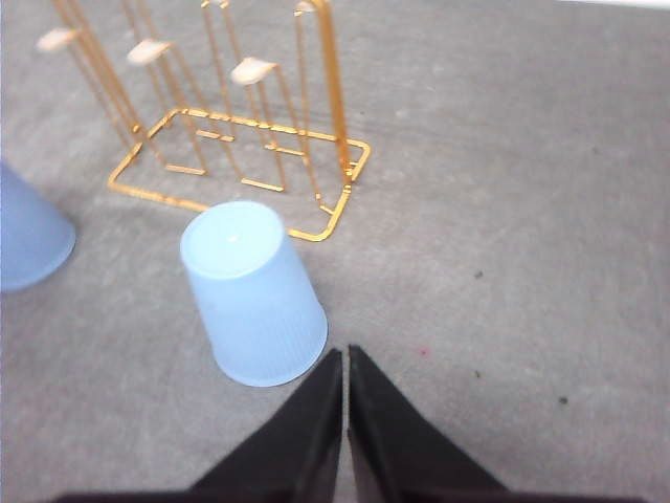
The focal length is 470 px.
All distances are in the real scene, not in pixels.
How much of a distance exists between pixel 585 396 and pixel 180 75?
53.1cm

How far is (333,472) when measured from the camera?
0.103 m

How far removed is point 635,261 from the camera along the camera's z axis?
357 mm

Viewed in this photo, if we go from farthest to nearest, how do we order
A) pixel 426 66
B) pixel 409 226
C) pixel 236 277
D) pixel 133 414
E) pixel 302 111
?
pixel 426 66 → pixel 302 111 → pixel 409 226 → pixel 133 414 → pixel 236 277

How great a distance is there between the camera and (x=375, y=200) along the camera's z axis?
0.416 metres

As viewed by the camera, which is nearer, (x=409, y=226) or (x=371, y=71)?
(x=409, y=226)

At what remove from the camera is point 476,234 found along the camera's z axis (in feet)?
1.261

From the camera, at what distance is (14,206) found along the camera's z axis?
0.354m

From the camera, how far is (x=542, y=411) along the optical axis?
0.971 feet

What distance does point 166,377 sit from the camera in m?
0.327

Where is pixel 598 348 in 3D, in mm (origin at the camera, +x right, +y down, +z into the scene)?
(170, 66, 318)

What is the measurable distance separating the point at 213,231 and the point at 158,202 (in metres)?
0.198

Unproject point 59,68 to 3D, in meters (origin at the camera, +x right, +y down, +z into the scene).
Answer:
(-0.358, -0.228, 0.597)

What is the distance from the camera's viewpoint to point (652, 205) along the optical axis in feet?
1.275

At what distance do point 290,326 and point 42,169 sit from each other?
351mm

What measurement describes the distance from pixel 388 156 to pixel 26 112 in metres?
0.421

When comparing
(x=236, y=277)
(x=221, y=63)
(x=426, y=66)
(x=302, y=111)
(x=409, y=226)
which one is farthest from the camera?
(x=221, y=63)

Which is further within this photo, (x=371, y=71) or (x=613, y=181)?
(x=371, y=71)

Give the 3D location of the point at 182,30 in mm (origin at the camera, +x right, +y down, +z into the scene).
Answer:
(-216, -294, 638)

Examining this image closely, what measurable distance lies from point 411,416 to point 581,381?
263 millimetres

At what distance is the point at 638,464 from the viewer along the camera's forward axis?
27.3cm

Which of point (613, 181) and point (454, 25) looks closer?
point (613, 181)

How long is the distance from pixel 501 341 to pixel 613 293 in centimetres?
9.2
